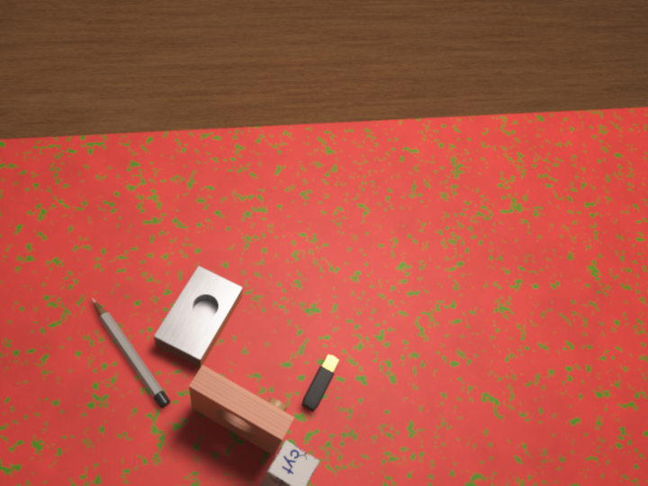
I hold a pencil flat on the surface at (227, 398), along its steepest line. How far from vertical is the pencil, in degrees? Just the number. 90
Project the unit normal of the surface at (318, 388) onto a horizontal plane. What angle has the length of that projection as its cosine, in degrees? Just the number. 90
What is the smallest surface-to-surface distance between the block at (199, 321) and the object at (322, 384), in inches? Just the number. 4
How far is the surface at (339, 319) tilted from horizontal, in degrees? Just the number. 0
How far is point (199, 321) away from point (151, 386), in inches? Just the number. 3
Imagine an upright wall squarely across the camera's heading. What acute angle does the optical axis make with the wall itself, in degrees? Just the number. 28
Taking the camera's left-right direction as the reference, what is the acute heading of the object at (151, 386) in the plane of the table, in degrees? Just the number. 51
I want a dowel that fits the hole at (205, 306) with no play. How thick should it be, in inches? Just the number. 1
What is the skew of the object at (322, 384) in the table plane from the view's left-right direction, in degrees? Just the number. 64
